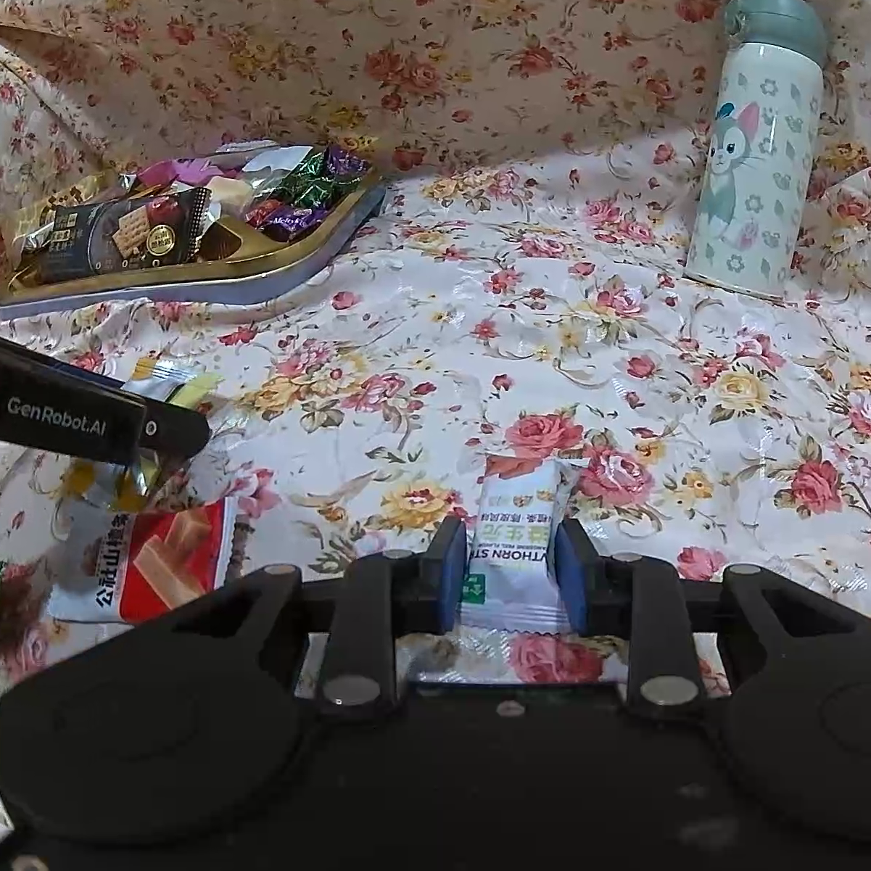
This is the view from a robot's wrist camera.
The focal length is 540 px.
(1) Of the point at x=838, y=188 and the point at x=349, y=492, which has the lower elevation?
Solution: the point at x=349, y=492
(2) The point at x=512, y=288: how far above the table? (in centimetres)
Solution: 0.0 cm
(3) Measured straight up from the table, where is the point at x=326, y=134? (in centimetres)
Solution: 5.1 cm
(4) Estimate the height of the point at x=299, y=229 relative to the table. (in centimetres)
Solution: 3.6 cm
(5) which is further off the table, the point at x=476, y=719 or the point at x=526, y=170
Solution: the point at x=476, y=719
